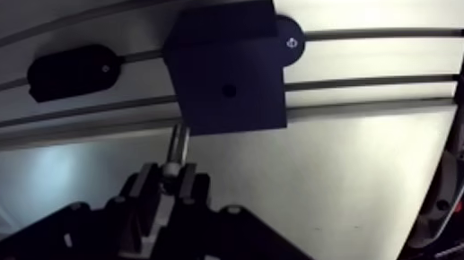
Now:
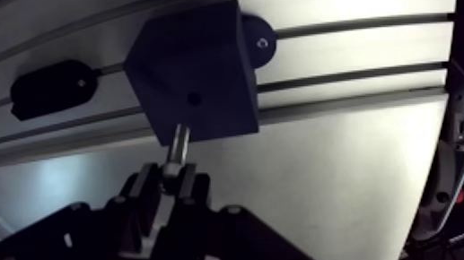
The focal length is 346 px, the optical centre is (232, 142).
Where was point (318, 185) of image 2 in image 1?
[326, 187]
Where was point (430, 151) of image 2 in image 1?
[435, 160]
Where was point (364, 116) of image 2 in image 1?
[378, 121]
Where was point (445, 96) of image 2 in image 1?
[454, 107]
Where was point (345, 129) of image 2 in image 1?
[360, 133]
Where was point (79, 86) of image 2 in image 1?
[103, 72]
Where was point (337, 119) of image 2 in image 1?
[352, 123]
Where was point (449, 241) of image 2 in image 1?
[434, 256]
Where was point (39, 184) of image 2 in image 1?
[43, 171]
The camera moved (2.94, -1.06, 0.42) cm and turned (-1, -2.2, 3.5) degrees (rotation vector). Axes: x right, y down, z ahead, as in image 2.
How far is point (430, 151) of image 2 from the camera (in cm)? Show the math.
Same point in image 1: (435, 160)
Lens distortion: too large to triangulate
Depth: about 33.0 cm
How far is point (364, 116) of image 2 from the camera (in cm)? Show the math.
Same point in image 1: (378, 121)
Lens distortion: too large to triangulate
Depth: about 30.4 cm
